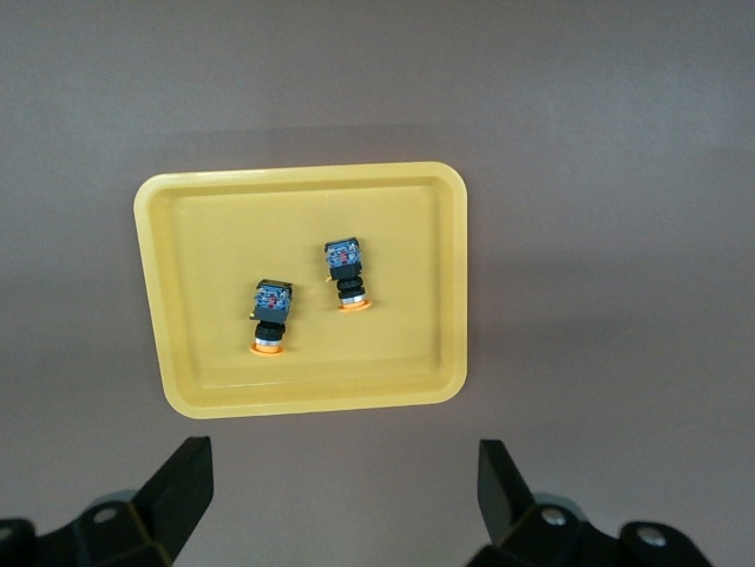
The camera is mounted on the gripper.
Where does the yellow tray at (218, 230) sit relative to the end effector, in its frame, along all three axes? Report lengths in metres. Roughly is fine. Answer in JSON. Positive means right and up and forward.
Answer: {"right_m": -0.16, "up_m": 0.08, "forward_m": 0.34}
